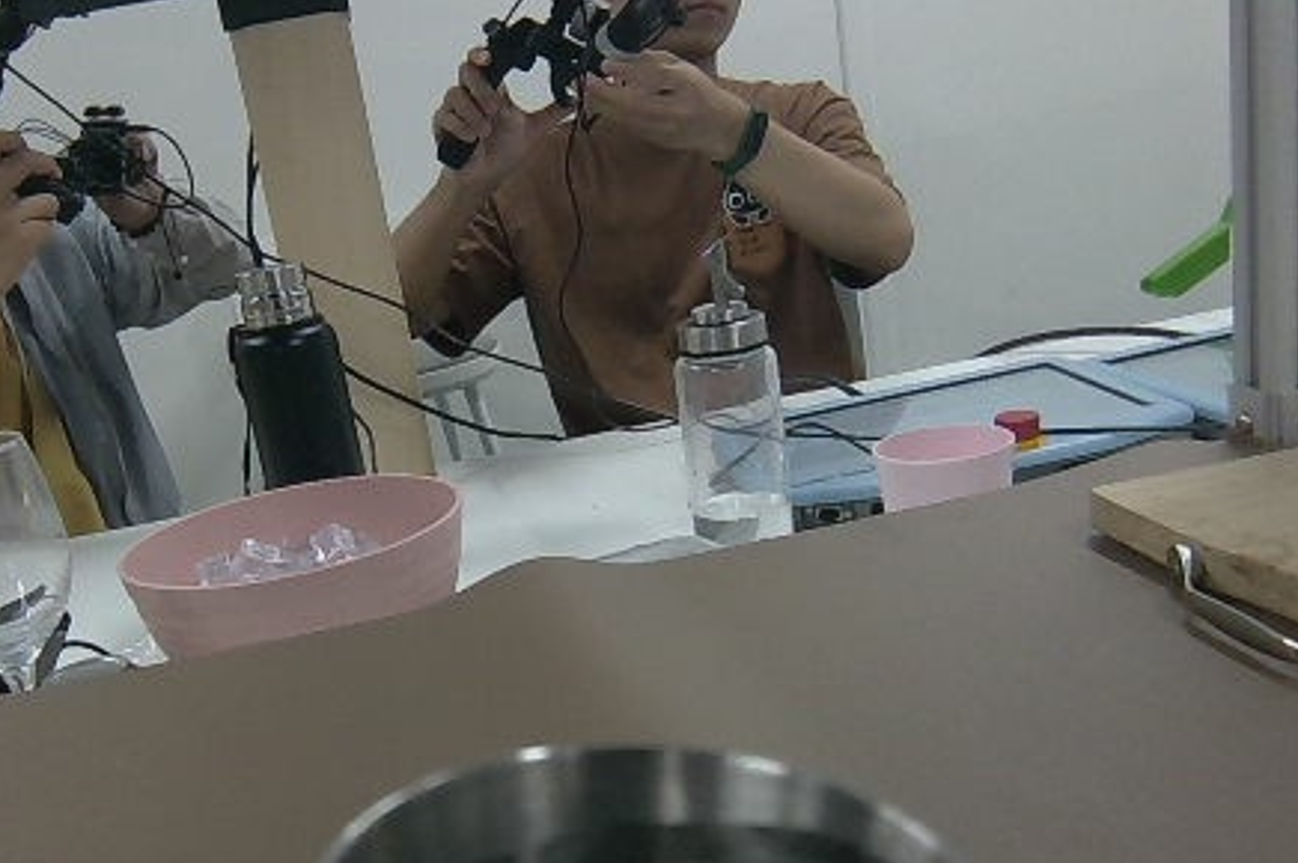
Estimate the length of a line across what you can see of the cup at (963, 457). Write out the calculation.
Physical size ~ 7.2 cm
Edges: (880, 476), (1014, 446)
Apparent size = sqrt((1014 - 880)**2 + (476 - 446)**2) = 137 px
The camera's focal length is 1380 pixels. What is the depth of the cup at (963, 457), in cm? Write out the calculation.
Distance = focal length * physical size / apparent size = 1380 * 7.2 / 137 = 72.5 cm
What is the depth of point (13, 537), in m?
0.633
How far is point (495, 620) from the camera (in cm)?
55.9
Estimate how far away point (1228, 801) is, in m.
0.348
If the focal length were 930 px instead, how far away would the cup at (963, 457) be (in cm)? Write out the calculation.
Distance = focal length * physical size / apparent size = 930 * 7.2 / 137 = 48.9 cm
